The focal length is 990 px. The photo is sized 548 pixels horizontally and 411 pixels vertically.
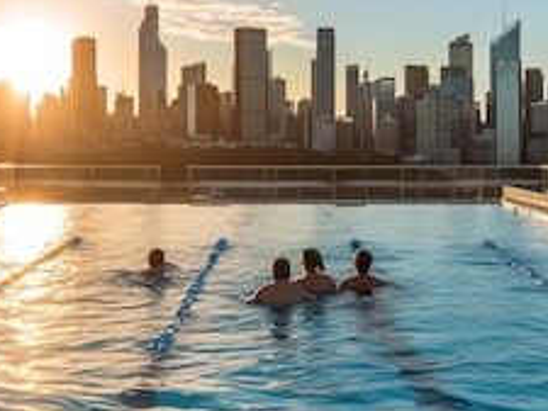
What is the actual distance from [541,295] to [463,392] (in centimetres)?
537

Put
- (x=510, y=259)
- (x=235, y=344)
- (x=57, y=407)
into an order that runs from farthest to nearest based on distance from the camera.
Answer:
1. (x=510, y=259)
2. (x=235, y=344)
3. (x=57, y=407)

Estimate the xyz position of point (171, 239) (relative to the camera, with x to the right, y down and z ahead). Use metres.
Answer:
(-2.01, 0.66, 19.39)

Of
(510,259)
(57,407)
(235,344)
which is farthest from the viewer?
(510,259)

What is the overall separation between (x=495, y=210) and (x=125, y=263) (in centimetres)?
1348

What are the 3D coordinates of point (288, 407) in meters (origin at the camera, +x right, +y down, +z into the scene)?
(0.11, 1.59, 7.93)

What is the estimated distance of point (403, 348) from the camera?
1025cm

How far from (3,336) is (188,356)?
7.16 feet

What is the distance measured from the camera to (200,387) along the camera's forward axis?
850cm

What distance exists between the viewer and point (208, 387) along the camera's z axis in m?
8.51

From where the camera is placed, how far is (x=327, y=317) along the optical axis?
38.9 ft

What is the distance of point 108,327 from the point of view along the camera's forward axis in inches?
438

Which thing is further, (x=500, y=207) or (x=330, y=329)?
(x=500, y=207)

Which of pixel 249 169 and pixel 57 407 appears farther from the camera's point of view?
pixel 249 169

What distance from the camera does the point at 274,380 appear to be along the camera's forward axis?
8799mm

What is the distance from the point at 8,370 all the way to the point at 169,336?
2.06 metres

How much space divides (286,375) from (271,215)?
627 inches

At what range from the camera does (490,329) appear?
11268 millimetres

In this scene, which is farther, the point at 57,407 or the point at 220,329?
the point at 220,329

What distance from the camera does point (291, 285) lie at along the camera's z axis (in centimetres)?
1261

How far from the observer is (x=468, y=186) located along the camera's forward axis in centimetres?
2874

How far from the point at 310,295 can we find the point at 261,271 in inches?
111

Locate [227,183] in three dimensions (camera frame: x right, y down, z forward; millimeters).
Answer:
(-1326, -634, 28171)
